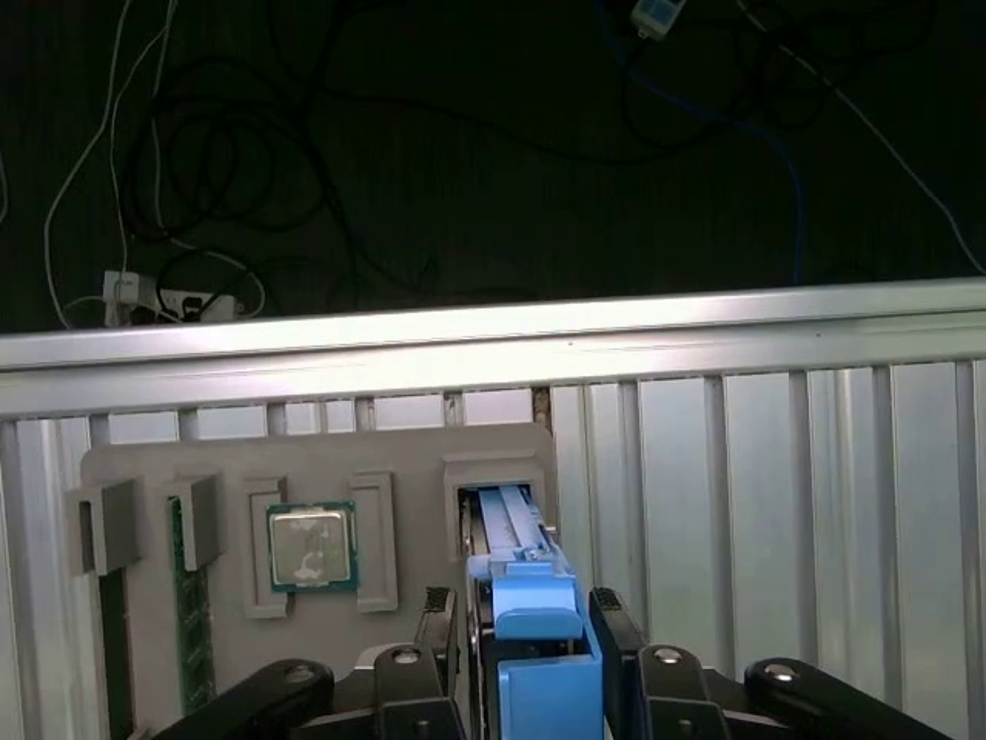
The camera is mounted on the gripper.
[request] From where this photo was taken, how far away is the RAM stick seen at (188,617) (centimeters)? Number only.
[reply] 25.1
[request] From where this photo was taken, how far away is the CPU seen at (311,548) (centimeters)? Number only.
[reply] 25.6
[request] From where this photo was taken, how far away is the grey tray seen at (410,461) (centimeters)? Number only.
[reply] 26.9
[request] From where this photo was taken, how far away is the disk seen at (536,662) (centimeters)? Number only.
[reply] 11.8
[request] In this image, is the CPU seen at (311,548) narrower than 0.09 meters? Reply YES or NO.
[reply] YES
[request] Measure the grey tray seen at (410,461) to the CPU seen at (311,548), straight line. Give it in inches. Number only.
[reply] 2.1
